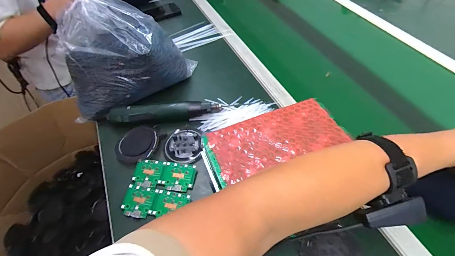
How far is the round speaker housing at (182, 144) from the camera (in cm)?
52.1
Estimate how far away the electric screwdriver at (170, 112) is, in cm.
55.1
